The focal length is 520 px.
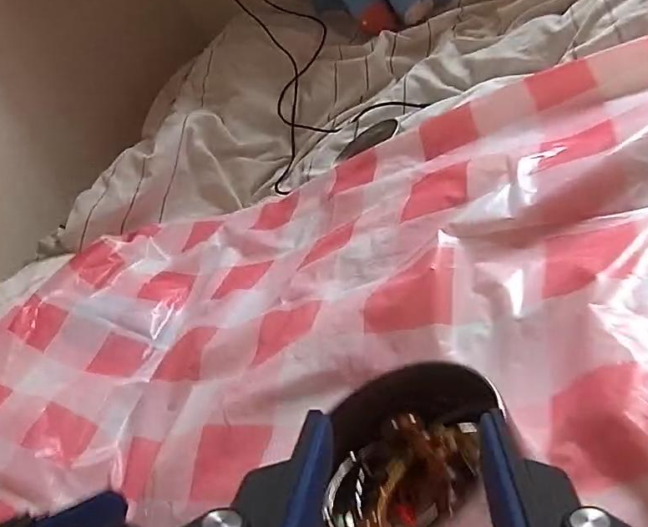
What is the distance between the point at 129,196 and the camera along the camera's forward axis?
66.6cm

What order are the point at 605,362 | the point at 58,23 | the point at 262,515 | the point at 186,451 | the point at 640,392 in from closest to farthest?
the point at 262,515 < the point at 640,392 < the point at 605,362 < the point at 186,451 < the point at 58,23

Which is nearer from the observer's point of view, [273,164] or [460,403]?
[460,403]

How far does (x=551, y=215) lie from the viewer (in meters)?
0.29

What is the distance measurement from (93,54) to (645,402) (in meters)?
1.07

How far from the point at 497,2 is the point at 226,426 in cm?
66.7

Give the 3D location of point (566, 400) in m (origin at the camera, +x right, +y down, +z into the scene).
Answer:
(0.105, 0.060, 0.202)

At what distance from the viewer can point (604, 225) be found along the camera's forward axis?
260mm

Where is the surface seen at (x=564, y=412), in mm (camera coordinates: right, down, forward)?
(103, 64, 199)

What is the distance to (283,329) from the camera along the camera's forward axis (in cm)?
37.6

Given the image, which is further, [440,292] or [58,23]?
[58,23]

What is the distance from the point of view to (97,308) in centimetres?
52.2

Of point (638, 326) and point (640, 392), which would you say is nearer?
point (640, 392)

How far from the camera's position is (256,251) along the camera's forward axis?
547 mm

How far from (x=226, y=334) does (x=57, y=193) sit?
23.02 inches

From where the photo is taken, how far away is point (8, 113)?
76.7 cm

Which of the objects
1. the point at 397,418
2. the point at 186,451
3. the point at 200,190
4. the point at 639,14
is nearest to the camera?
the point at 397,418

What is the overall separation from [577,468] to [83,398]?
41.4cm

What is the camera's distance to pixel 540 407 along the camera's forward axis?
211 millimetres

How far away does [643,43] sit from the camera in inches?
12.57

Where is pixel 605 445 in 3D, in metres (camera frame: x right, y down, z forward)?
(0.108, 0.071, 0.169)

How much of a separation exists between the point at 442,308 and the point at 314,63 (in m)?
0.58

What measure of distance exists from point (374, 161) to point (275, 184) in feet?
0.69
